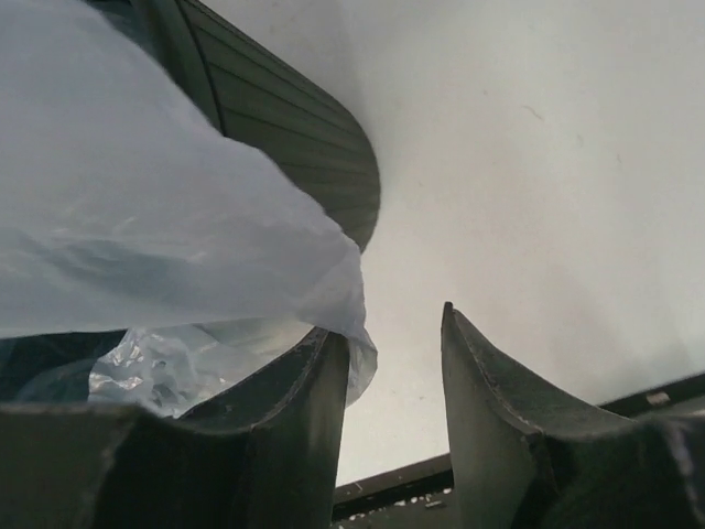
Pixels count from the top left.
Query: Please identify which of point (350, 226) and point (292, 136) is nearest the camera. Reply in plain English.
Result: The closer one is point (292, 136).
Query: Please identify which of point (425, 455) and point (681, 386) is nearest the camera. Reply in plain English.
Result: The closer one is point (681, 386).
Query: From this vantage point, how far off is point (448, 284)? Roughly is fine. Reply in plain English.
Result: Around 390 millimetres.
